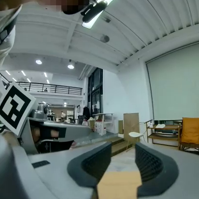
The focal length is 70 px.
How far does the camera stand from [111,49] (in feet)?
6.924

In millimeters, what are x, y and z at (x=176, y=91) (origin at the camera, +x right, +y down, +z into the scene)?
(1790, -228, 1113)

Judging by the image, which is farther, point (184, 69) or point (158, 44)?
point (158, 44)

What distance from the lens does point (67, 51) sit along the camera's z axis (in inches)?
81.02

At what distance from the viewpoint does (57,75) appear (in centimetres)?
765.7

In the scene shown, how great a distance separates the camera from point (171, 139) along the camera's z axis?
0.795 meters

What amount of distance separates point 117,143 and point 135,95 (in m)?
1.619

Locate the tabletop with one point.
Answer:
[117,187]

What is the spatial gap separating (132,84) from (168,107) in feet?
4.357

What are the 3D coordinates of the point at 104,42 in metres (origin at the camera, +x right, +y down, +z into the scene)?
(0.030, -1.308, 1.476)

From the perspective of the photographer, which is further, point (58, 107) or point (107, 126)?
point (58, 107)

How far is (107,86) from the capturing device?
372.8cm

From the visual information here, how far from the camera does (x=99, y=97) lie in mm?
5241

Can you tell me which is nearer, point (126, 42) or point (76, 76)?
point (126, 42)

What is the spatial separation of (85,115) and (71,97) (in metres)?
2.855

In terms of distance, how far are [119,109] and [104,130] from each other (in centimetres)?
97.0

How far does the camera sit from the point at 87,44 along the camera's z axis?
2031mm

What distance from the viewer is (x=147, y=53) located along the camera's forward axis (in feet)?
5.513
